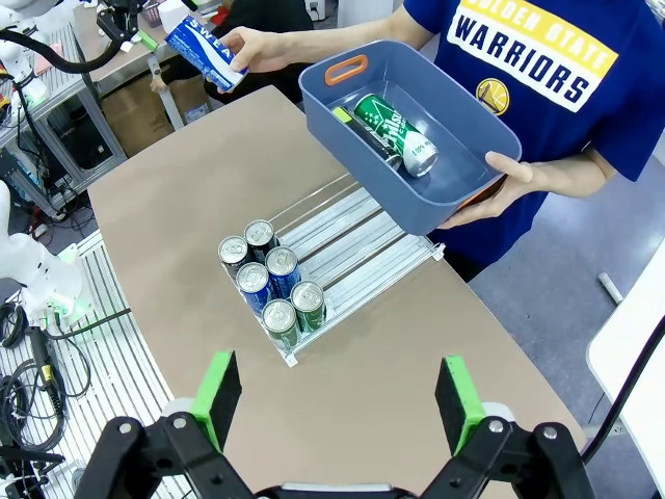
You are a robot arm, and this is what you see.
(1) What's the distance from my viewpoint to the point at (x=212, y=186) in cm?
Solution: About 83.0 centimetres from the camera.
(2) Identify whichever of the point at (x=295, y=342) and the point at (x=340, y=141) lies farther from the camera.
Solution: The point at (x=295, y=342), it's more distant.
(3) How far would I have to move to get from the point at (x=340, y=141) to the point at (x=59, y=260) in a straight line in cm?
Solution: They're about 78.1 centimetres apart.
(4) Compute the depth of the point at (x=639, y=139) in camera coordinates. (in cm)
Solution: Approximately 40.2 centimetres.
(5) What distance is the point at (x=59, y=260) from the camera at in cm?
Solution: 77.6 centimetres from the camera.
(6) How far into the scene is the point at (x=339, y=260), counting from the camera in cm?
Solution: I'd say 74.3 centimetres.
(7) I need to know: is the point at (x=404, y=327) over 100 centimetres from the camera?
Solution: No.
